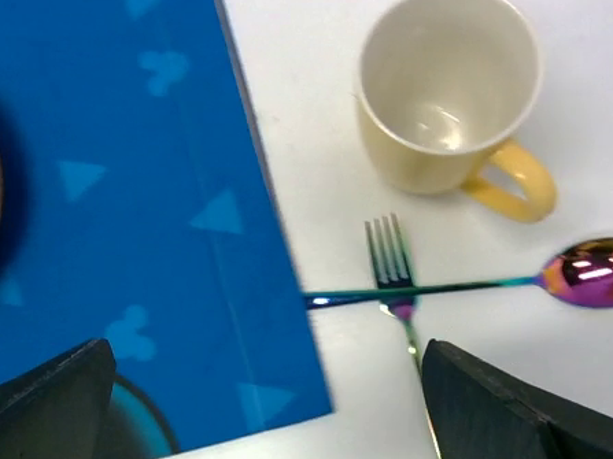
If the end effector travels 0.3 meters straight along where it's pointed, does it stop short of the fork near 390,270?

no

how far away is the pale yellow mug near 447,85 from the camera in this shot

Seen from the camera, the pale yellow mug near 447,85 lies at a depth of 0.307 meters.

Distance of the iridescent spoon near 598,273 from the gripper fingertips?

The gap between the jaw tips and the iridescent spoon near 598,273 is about 0.229 meters.

Are my finger tips less than 0.44 meters off from the placemat near 132,154?

yes

Q: lateral offset of the fork near 390,270 from the end effector's fingertips.

Measured sideways from the fingers, the position of the fork near 390,270 is 0.075 meters right.

To center the gripper on the pale yellow mug near 447,85, go left or right?

The lateral correction needed for the pale yellow mug near 447,85 is to the right.

